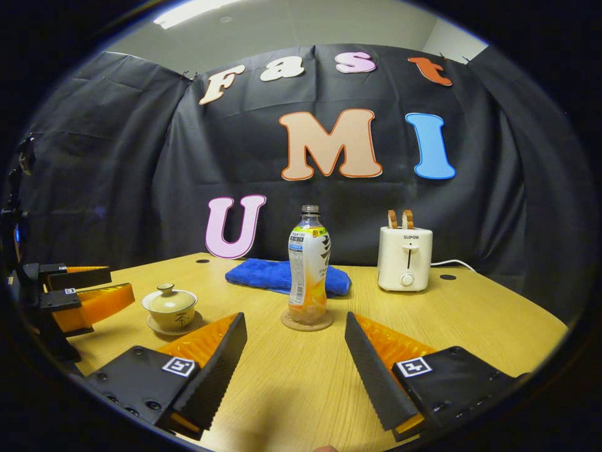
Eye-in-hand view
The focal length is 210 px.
How far into the scene is the white toaster at (405, 257), counting from the camera? I need it in centimetres.
about 36.1 cm
Tell me the distance from the viewpoint to the bottle at (308, 270). I need it in centimetres.
about 25.5 cm
how much deeper in the frame is pixel (244, 302) than the teacup at (170, 307)
I need it in centimetres.
about 14.6 cm
